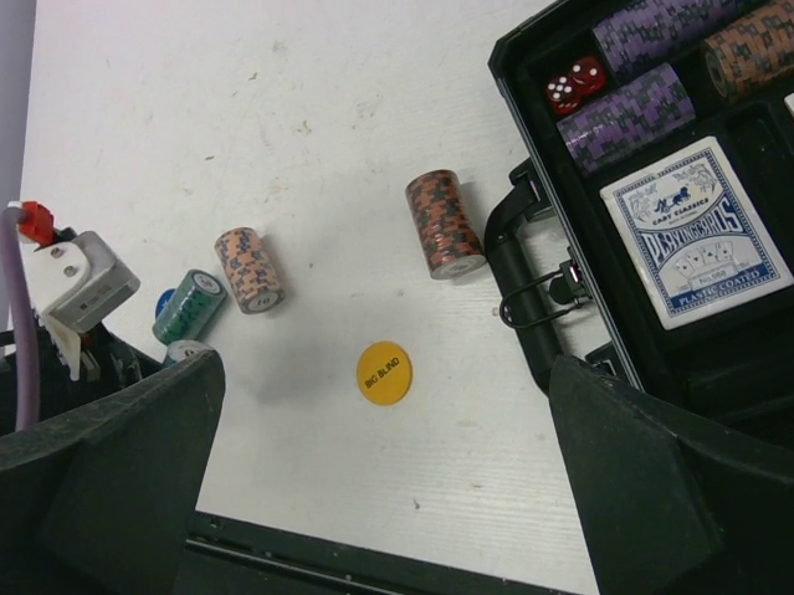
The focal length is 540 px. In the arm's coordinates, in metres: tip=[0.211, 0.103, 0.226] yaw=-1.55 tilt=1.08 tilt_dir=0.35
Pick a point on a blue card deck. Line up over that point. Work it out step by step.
Blue card deck: pixel (708, 262)
Where the gripper would land: (574, 361)
Gap right in the image ≈ 0.078 m
Gap up in the image ≈ 0.052 m
Image right, in the arm's axes = (cos(yaw), sin(yaw)) = (cos(-1.55), sin(-1.55)) = (0.021, -1.000)
Image up, in the arm's axes = (-sin(yaw), cos(yaw)) = (1.000, 0.021)
Move = gap right × image right + gap up × image up = 0.078 × (0.021, -1.000) + 0.052 × (1.000, 0.021) = (0.054, -0.077) m
Goal = tip + move = (0.211, 0.103) + (0.054, -0.077) = (0.265, 0.026) m
Length of the move = √(0.054² + (-0.077)²) = 0.094 m
Already lined up (within 0.02 m)? 0.094 ≥ 0.02, so no
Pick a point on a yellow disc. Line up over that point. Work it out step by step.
Yellow disc: pixel (383, 368)
Where the gripper would land: (574, 361)
Gap right in the image ≈ -0.142 m
Gap up in the image ≈ -0.004 m
Image right, in the arm's axes = (cos(yaw), sin(yaw)) = (cos(-1.55), sin(-1.55)) = (0.021, -1.000)
Image up, in the arm's axes = (-sin(yaw), cos(yaw)) = (1.000, 0.021)
Move = gap right × image right + gap up × image up = -0.142 × (0.021, -1.000) + (-0.004) × (1.000, 0.021) = (-0.007, 0.142) m
Goal = tip + move = (0.211, 0.103) + (-0.007, 0.142) = (0.204, 0.245) m
Length of the move = √((-0.007)² + 0.142²) = 0.142 m
Already lined up (within 0.02 m)? 0.142 ≥ 0.02, so no
